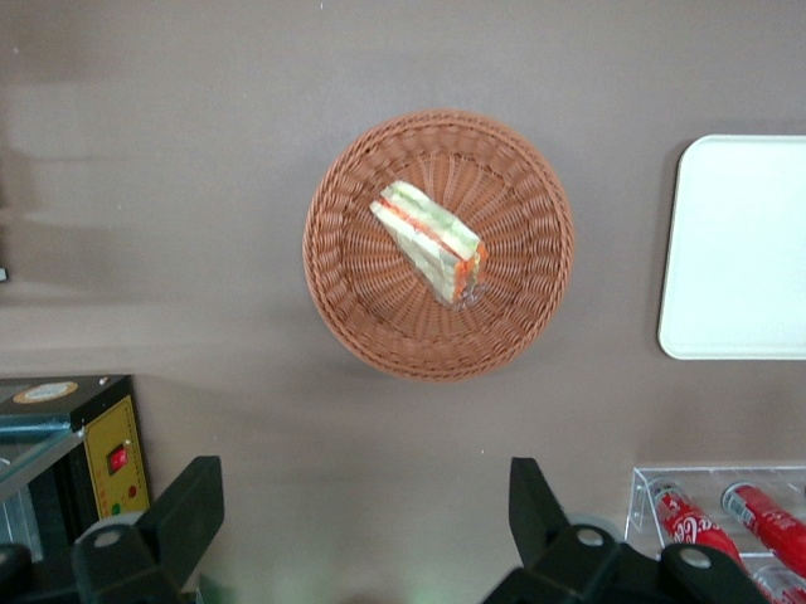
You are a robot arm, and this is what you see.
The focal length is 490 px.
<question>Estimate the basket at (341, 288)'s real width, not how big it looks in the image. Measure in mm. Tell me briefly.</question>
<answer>The true width of the basket at (341, 288) is 291 millimeters.</answer>
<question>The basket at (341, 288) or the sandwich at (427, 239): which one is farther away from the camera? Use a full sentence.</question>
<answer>Comparing the sandwich at (427, 239) and the basket at (341, 288), the more distant object is the basket.</answer>
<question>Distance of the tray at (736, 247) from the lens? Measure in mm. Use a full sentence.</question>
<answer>The camera sees the tray at (736, 247) at a depth of 577 millimeters.</answer>
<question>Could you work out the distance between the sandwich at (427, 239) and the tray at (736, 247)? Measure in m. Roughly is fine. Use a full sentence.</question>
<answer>distance from the sandwich at (427, 239) to the tray at (736, 247) is roughly 0.39 meters</answer>
